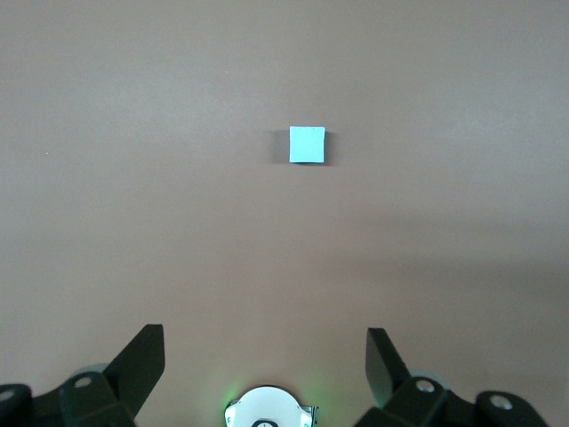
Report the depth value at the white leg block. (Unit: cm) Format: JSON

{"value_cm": null}

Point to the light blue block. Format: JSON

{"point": [307, 144]}

